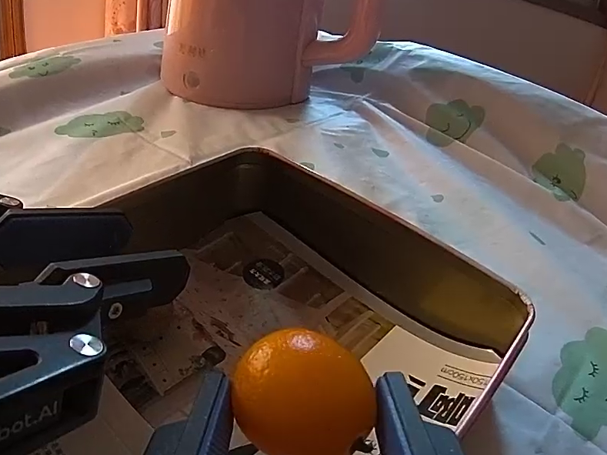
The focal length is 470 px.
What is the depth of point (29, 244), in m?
0.134
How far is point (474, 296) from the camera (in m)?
0.171
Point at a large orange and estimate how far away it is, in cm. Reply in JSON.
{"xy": [301, 393], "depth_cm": 10.7}
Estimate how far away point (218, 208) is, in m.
0.230
